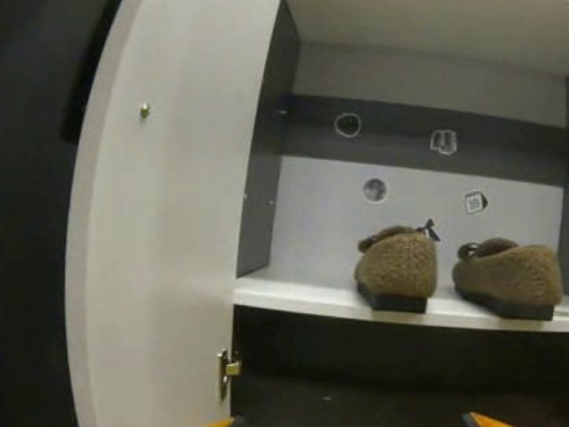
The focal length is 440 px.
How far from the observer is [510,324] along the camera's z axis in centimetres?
38.5

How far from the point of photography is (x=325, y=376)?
2.241ft

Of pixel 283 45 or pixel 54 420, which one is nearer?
pixel 283 45

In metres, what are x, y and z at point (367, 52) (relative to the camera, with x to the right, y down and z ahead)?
(0.128, -0.308, 0.670)

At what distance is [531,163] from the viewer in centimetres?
62.9

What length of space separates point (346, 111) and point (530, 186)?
0.338 m

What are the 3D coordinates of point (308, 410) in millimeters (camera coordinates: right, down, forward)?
(23, 322, 570)

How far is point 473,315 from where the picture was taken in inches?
15.71

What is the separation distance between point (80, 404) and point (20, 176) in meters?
0.754

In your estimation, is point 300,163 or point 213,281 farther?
point 300,163

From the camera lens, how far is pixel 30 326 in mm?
800

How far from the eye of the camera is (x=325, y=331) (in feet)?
2.229

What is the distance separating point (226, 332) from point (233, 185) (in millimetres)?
176

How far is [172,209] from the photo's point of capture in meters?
0.299

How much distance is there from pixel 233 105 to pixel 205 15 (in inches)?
4.75

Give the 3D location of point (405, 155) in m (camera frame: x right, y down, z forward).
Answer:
(0.191, -0.107, 0.667)

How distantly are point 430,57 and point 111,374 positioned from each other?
2.229ft

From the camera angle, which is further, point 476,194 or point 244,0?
point 476,194

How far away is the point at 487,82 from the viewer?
638 millimetres

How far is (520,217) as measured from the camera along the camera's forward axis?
2.082 ft

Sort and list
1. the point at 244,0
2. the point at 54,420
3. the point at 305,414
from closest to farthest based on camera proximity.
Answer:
1. the point at 244,0
2. the point at 305,414
3. the point at 54,420

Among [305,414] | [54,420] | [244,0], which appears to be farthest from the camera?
[54,420]

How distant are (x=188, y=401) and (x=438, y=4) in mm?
592
